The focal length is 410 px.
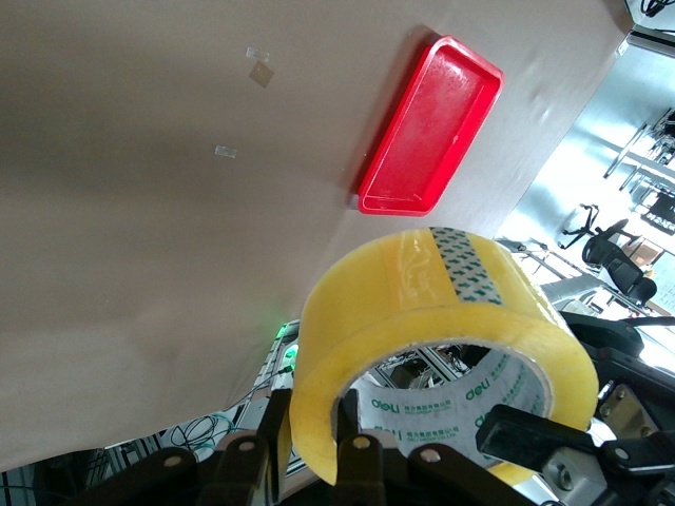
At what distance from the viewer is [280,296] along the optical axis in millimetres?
853

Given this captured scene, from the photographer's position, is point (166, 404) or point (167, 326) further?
point (166, 404)

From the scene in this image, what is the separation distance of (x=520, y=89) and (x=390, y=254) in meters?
0.99

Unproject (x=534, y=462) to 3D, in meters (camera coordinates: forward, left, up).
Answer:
(0.156, -0.075, -0.079)

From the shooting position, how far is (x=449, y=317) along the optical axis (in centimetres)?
12.0

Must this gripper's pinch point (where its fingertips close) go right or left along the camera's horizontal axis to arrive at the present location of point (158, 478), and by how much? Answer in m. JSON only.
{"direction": "left", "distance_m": 0.036}

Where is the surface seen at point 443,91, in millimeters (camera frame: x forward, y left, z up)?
(786, -198, 322)

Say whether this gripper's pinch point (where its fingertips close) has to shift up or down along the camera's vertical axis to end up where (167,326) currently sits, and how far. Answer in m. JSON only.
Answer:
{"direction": "down", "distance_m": 0.056}

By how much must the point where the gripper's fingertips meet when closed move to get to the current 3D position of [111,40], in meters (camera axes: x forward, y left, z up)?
(0.244, 0.221, 0.281)

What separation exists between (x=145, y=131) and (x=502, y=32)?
0.69 metres

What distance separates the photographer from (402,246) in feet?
0.48

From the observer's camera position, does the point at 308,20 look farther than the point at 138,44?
Yes

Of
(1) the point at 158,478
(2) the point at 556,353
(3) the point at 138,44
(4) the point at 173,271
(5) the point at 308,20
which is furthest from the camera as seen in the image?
(4) the point at 173,271

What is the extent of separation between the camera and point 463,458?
0.11m

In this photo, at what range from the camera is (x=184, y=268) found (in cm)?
64.5

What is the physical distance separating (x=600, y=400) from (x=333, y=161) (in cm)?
56.5

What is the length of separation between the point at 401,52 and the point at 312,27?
0.18 metres

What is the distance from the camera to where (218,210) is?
2.036ft

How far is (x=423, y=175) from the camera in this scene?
0.92m

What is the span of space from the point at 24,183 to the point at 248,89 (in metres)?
0.28

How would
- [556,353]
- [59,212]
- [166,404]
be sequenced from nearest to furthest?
[556,353] < [59,212] < [166,404]

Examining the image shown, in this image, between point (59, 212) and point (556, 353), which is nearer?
point (556, 353)

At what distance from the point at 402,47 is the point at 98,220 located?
0.52 m

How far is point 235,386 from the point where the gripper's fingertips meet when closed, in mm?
864

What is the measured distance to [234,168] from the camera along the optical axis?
1.943 feet

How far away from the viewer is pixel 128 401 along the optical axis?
29.73 inches

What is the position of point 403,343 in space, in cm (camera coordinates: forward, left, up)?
(12.3, -1.9, -2.6)
